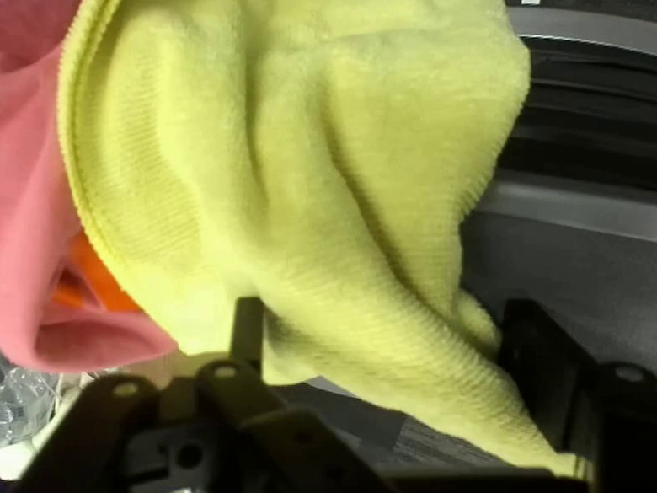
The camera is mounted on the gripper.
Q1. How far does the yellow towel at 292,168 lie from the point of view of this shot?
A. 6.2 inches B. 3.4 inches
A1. A. 6.2 inches

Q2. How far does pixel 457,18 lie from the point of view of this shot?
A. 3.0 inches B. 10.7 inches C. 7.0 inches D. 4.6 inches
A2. C. 7.0 inches

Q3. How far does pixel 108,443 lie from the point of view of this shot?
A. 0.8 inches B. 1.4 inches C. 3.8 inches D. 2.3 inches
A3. C. 3.8 inches

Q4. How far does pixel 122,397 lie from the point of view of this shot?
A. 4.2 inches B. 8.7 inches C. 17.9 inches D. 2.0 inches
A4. A. 4.2 inches

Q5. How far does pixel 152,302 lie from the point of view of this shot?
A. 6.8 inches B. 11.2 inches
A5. A. 6.8 inches

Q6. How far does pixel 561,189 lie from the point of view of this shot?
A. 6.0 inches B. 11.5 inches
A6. A. 6.0 inches

